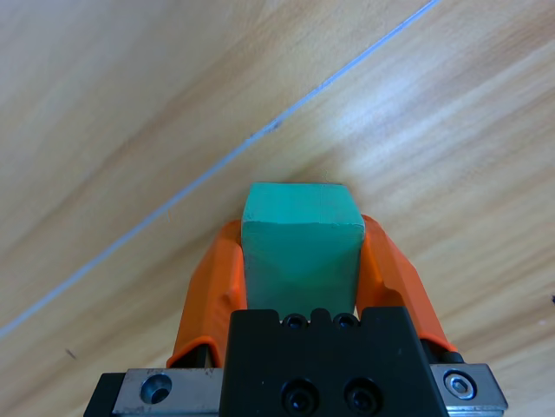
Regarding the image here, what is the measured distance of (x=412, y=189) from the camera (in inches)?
5.90

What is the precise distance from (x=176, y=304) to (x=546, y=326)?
0.20 metres

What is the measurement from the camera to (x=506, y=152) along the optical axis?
142 millimetres

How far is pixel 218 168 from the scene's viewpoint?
0.484 feet

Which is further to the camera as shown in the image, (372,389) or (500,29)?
(500,29)

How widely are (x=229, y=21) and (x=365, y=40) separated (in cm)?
5.1

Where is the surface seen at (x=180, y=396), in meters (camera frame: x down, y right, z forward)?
(0.039, -0.020, 0.072)

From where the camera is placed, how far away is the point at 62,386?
204 millimetres

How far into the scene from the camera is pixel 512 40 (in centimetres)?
12.5

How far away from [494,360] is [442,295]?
0.194ft

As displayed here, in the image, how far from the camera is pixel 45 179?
15.1 centimetres

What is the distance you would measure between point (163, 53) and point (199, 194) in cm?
5.8

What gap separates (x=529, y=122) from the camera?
13.7 cm

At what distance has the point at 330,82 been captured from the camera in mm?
133

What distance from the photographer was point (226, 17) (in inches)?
4.88

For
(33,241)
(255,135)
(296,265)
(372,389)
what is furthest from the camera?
(33,241)

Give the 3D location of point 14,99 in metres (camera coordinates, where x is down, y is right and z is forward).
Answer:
(-0.045, -0.106, 0.137)

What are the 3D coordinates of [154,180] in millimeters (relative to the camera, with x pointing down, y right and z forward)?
(-14, -54, 150)

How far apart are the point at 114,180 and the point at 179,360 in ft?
0.32

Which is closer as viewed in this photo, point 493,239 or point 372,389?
point 372,389

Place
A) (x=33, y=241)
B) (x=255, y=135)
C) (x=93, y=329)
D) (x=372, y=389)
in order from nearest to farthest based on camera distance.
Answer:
(x=372, y=389), (x=255, y=135), (x=33, y=241), (x=93, y=329)

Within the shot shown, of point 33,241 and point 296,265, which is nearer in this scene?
point 296,265
